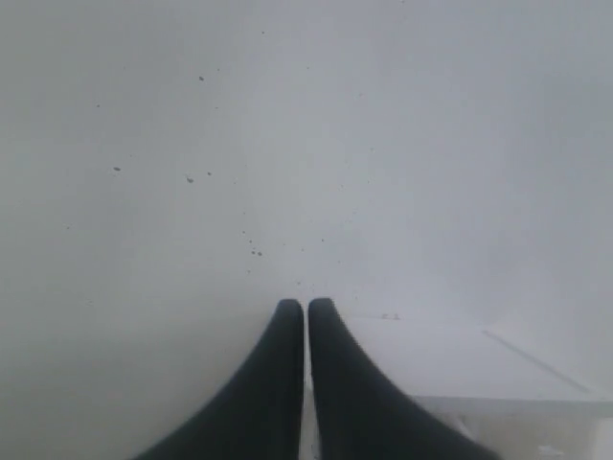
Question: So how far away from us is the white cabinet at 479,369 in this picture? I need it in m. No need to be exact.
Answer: 0.53 metres.

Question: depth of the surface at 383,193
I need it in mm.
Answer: 634 millimetres.

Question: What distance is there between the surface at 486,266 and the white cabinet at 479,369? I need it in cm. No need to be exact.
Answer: 18 centimetres.

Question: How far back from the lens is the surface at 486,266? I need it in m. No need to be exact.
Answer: 0.67 metres.

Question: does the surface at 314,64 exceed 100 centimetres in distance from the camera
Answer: No.

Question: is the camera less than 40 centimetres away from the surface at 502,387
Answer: No.

